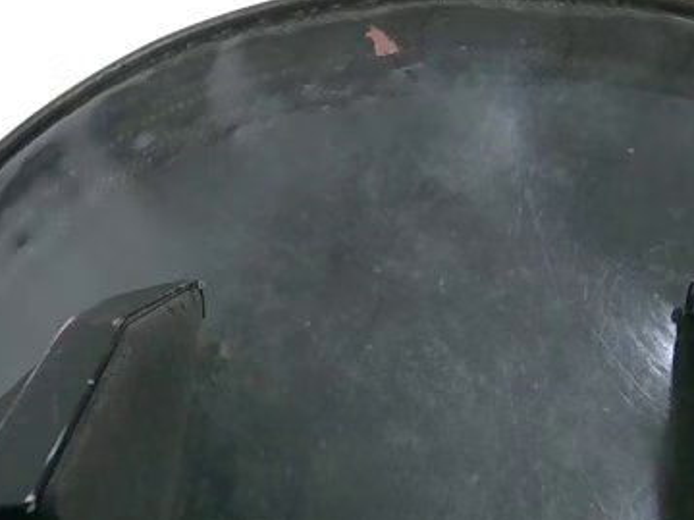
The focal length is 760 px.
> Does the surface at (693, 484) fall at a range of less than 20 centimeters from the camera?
yes
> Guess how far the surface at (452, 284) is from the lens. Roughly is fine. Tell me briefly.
Maybe 11 centimeters.
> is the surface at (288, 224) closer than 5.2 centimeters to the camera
no
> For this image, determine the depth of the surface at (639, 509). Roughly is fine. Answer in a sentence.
The camera is 9 centimeters from the surface at (639, 509).
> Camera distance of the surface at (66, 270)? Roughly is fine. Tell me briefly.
About 12 centimeters.
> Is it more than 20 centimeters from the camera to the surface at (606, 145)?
no
